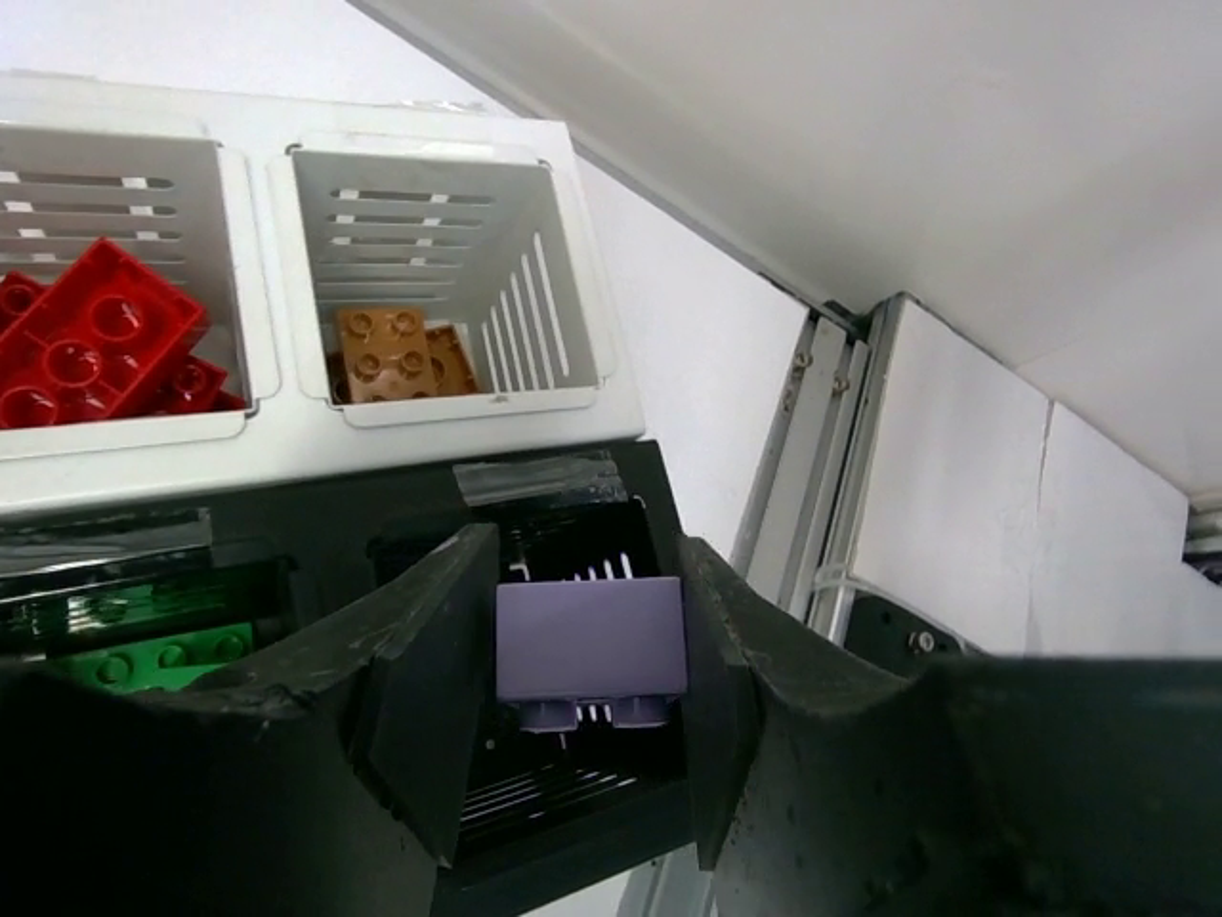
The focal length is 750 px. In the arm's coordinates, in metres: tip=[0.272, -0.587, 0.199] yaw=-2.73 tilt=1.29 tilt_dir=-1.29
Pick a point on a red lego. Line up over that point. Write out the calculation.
Red lego: pixel (90, 352)
Where the gripper would land: (512, 592)
Error right in the image: about -0.110 m
Error up in the image: about 0.061 m
Image right, in the arm's axes = (cos(yaw), sin(yaw)) = (cos(-2.73), sin(-2.73)) = (-0.916, -0.400)
Image up, in the arm's axes = (-sin(yaw), cos(yaw)) = (0.400, -0.916)
Move = error right * image right + error up * image up = -0.110 * (-0.916, -0.400) + 0.061 * (0.400, -0.916) = (0.125, -0.012) m
Target = tip + move = (0.272, -0.587) + (0.125, -0.012) = (0.397, -0.599) m
Length of the move = sqrt(0.125^2 + (-0.012)^2) = 0.126 m
Already lined up (within 0.02 m)? 0.126 >= 0.02, so no
